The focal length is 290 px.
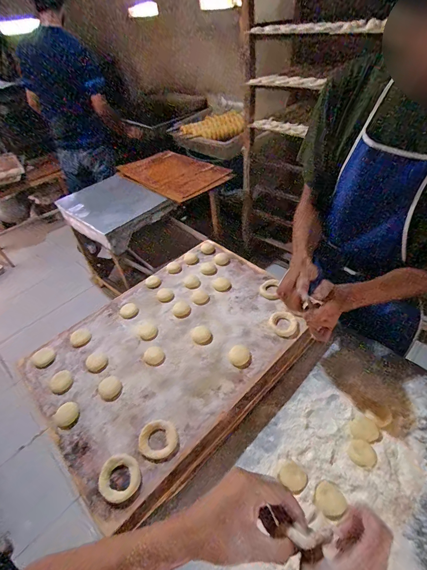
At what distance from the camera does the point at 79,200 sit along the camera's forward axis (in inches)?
67.34

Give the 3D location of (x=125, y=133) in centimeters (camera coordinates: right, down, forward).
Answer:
(-59.2, -101.8, 193.6)

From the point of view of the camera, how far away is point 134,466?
482 mm

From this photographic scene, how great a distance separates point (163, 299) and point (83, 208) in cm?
127.1

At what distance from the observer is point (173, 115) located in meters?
2.09

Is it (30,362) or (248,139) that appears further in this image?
(248,139)

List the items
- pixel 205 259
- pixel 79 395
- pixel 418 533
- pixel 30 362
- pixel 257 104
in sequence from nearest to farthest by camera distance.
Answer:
pixel 418 533
pixel 79 395
pixel 30 362
pixel 205 259
pixel 257 104

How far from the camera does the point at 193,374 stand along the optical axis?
58.9 cm

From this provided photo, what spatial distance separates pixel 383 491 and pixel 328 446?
97 millimetres

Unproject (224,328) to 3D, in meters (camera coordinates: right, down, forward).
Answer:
(0.025, 0.101, 0.668)

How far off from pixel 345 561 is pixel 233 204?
6.187ft

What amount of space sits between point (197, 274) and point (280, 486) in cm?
57.5

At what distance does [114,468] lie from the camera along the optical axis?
479 mm

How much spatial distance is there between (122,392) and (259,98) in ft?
5.34

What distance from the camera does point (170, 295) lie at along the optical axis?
29.84 inches

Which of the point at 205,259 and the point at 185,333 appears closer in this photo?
the point at 185,333

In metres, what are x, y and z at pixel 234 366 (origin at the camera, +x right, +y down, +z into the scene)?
(0.044, 0.168, 0.593)

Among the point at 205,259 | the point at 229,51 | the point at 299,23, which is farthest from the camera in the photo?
the point at 229,51

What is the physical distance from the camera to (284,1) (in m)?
1.25

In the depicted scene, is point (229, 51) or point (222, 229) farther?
point (229, 51)

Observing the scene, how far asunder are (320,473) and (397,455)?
14.3 centimetres

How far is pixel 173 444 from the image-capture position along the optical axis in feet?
1.64

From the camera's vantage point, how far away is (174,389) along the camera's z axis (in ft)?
1.87
